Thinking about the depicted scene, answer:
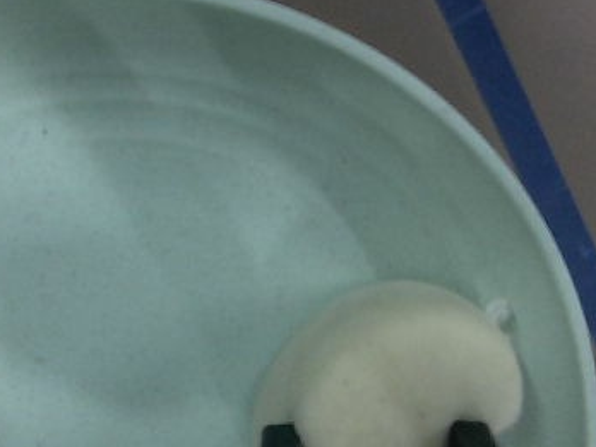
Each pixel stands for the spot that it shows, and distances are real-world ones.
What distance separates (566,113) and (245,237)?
0.080m

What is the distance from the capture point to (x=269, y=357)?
0.176 meters

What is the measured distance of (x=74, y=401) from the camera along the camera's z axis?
171mm

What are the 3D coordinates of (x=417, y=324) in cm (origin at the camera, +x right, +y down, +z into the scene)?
(2.3, 2.0, 15.4)

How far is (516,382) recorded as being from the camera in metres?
0.161

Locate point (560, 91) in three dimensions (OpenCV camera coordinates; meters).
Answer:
(0.061, -0.031, 0.182)

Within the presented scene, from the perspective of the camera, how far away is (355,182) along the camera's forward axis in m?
0.169

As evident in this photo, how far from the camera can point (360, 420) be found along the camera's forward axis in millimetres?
148

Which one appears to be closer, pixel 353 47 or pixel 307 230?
pixel 353 47

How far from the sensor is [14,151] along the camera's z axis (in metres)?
0.158

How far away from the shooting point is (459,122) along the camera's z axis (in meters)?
0.152

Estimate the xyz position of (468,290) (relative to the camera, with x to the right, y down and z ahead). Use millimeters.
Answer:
(37, 15, 174)

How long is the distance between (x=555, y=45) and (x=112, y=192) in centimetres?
10.5

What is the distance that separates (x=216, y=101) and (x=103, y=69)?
0.023 m

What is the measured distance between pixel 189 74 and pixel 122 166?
0.024 metres

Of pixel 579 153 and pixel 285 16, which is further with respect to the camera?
pixel 579 153

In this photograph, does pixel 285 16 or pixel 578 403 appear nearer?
pixel 285 16

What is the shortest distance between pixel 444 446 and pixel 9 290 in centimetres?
9.2

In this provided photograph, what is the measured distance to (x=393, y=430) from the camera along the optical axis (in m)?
0.149

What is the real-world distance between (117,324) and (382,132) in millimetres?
69

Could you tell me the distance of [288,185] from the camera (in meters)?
0.169
